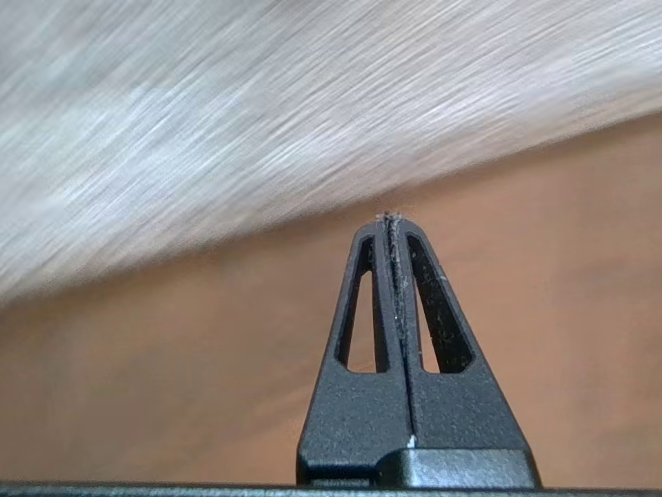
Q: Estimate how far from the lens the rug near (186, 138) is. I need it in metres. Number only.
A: 0.28
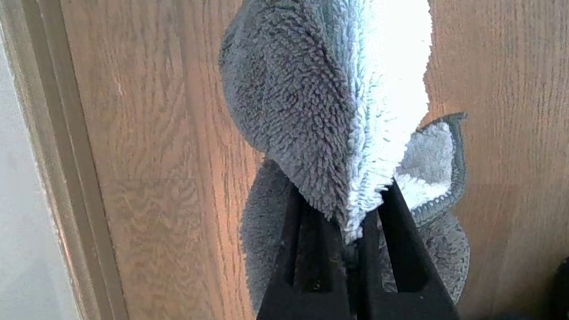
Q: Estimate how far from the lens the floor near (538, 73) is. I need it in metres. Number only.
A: 0.44
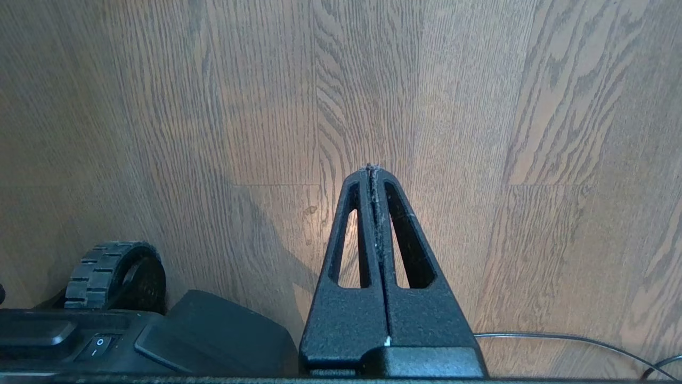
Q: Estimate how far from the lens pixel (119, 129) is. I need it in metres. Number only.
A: 0.46
